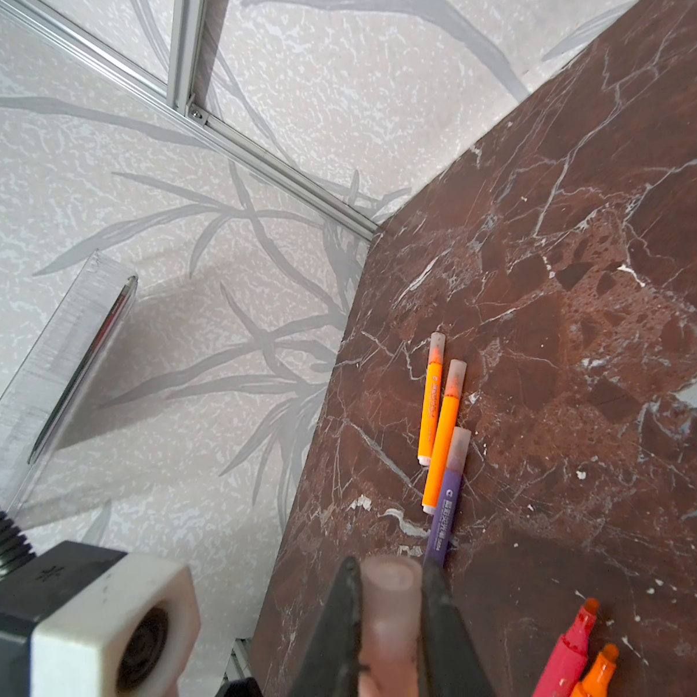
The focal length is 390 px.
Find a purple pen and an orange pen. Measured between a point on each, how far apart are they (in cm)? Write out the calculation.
Purple pen: pixel (458, 448), depth ≈ 33.6 cm
Orange pen: pixel (451, 402), depth ≈ 36.6 cm
Offset across the image ≈ 3.3 cm
Depth offset = 36.6 - 33.6 = 3.0 cm
Straight-line distance = sqrt(offset across the image^2 + depth offset^2) = sqrt(3.3^2 + 3.0^2) = 4.5 cm
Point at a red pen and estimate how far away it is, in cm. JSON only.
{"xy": [567, 664], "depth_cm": 20.4}
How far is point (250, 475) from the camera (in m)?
0.663
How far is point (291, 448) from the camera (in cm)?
70.3
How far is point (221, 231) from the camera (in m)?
0.696
